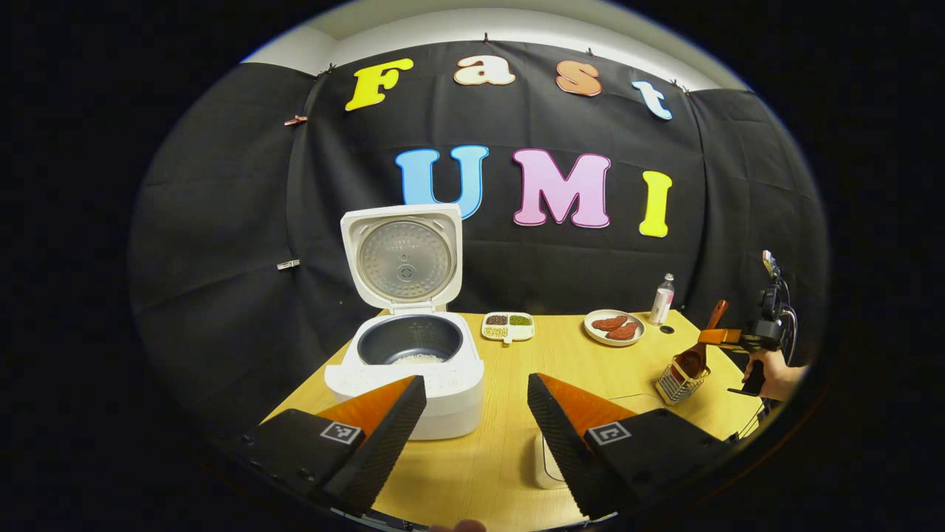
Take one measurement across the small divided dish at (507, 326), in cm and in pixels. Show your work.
Physical span ≈ 16.3 cm
Opposite edges: (481, 329), (535, 329)
Apparent span = 535 - 481 = 54 px
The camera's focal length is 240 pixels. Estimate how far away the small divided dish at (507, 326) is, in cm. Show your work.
Depth = focal length * physical span / apparent span = 240 * 16.3 / 54 = 72.4 cm
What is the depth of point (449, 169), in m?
0.724
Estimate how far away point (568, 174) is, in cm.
68.8
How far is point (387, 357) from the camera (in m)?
0.450
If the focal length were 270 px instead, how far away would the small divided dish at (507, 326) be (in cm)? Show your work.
Depth = focal length * physical span / apparent span = 270 * 16.3 / 54 = 81.5 cm
